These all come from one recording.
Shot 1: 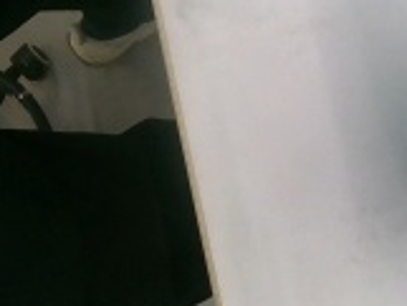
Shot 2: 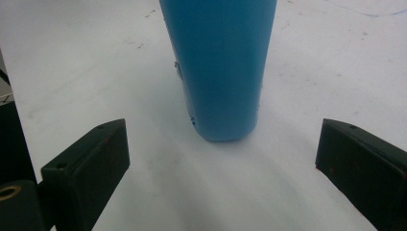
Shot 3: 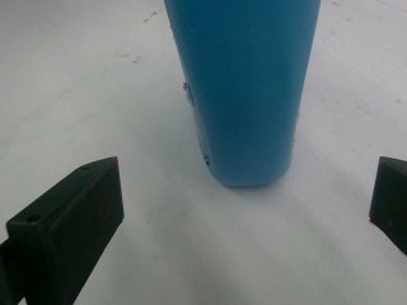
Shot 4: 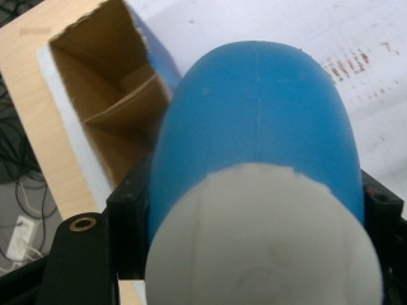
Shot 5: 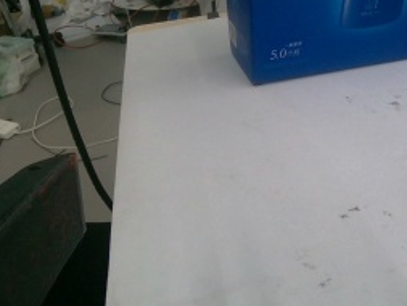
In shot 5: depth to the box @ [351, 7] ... 30.8 cm
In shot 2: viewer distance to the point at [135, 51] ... 25.9 cm
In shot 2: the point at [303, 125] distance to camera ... 16.4 cm
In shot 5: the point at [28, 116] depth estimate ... 201.3 cm
